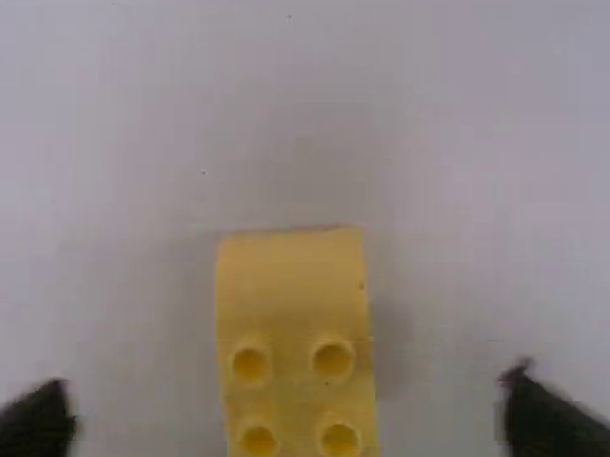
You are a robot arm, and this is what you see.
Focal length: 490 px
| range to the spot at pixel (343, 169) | 11.5 cm |
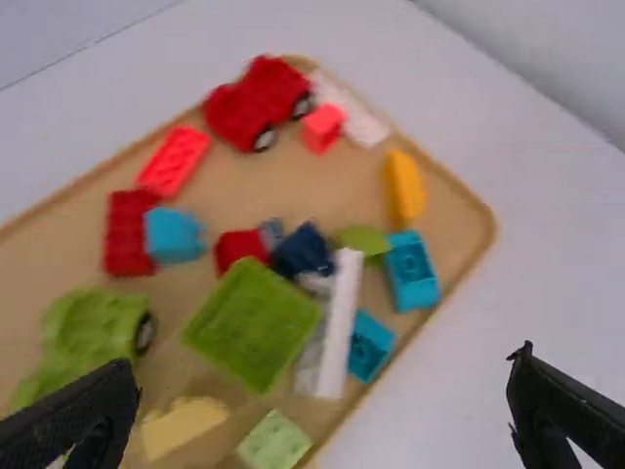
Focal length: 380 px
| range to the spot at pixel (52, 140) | 32.0 cm |
